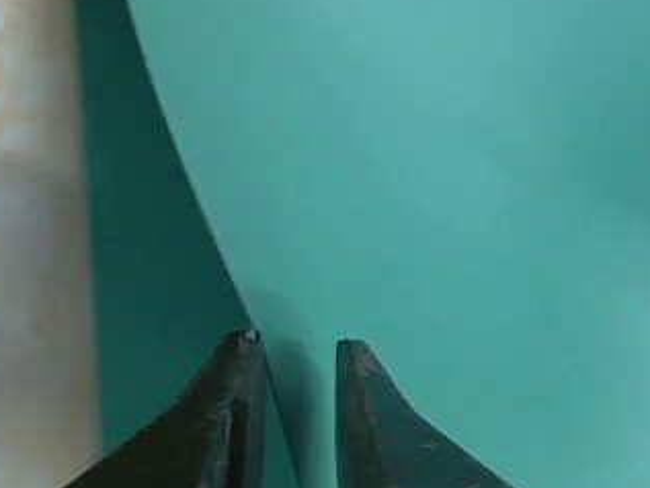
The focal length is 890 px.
Query: From the camera's point of view, which is nearer: the surface at (546, 247) or the surface at (288, 126)?
Result: The surface at (288, 126)
Query: What's the range from the camera to the surface at (550, 64)?
Result: 0.23 metres
Query: Which is farther from the spot the photo was taken from, the surface at (39, 353) or the surface at (454, 177)?
Result: The surface at (454, 177)
Query: what depth is the surface at (302, 392) at
Result: 0.19 metres
Query: What's the depth of the surface at (462, 222) in this frame?
Result: 0.22 metres
Query: What distance separates the surface at (288, 126) from the surface at (454, 177)?
Result: 0.05 metres
